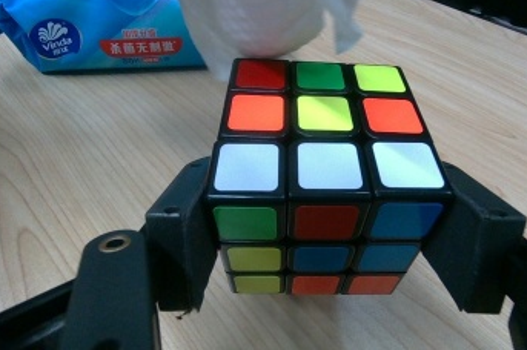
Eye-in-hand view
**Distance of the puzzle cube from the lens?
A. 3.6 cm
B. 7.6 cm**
B

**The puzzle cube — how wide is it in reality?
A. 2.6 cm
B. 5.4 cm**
B

